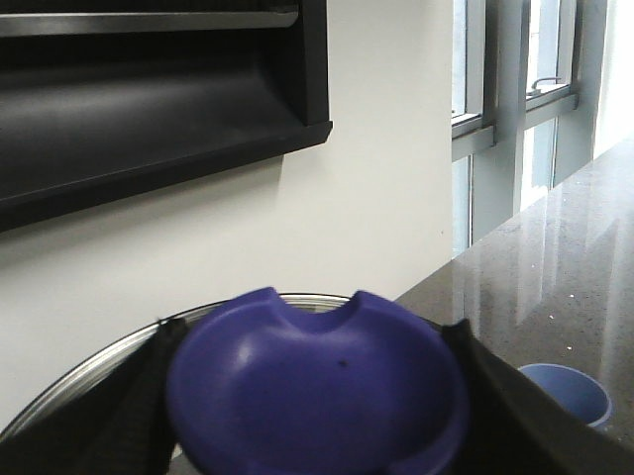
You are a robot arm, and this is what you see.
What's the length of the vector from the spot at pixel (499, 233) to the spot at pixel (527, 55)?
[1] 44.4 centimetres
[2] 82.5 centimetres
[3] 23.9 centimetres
[2] 82.5 centimetres
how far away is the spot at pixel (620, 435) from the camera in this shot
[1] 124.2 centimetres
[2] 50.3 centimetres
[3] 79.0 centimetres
[2] 50.3 centimetres
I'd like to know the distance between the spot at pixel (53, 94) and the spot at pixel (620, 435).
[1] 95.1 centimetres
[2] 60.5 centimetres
[2] 60.5 centimetres
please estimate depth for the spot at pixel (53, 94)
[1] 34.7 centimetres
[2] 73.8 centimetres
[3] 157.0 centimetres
[1] 34.7 centimetres
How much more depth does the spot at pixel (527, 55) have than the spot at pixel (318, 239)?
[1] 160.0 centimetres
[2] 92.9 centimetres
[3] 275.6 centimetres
[2] 92.9 centimetres
